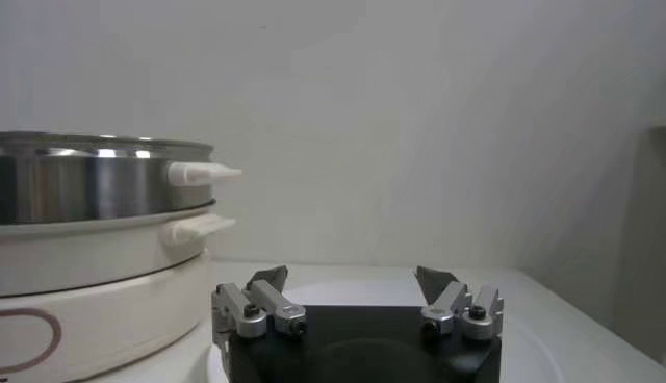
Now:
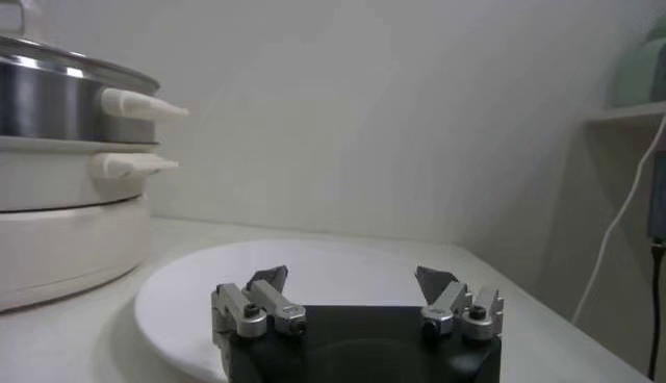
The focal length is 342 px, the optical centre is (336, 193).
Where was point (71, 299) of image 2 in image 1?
[150, 357]
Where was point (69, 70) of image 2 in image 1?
[138, 153]
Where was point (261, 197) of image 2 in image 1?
[310, 234]
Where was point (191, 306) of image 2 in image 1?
hidden
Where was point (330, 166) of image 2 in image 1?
[375, 198]
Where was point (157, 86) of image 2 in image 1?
[211, 150]
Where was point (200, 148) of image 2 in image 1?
[250, 192]
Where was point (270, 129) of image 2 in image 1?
[314, 168]
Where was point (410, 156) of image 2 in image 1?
[457, 182]
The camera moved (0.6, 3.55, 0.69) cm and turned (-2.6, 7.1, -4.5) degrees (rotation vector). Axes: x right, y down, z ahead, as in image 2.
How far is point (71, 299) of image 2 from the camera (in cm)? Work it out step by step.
Match in image 1: (150, 357)
Lens distortion: small
Corrected for the turn = (150, 357) rotated by (2.6, -7.1, 4.5) degrees = (83, 333)
Parallax in y = 333 − 299 = 34 px
Pixels from centre = 333 − 193 = 140 px
Depth = (focal length × move down − pixels from centre × move ahead) / parallax = (342 × 3.55 − 140 × 0.69) / 34 = (1214.1 − 96.6) / 34 = 1117.5 / 34 = 32.9 cm
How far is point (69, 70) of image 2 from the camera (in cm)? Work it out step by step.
Match in image 1: (138, 153)
Lens distortion: small
Corrected for the turn = (138, 153) rotated by (2.6, -7.1, 4.5) degrees = (80, 114)
Parallax in y = 114 − 70 = 44 px
Pixels from centre = 114 − 193 = -79 px
Depth = (focal length × move down − pixels from centre × move ahead) / parallax = (342 × 3.55 − (-79) × 0.69) / 44 = (1214.1 − (-54.51)) / 44 = 1268.61 / 44 = 28.8 cm
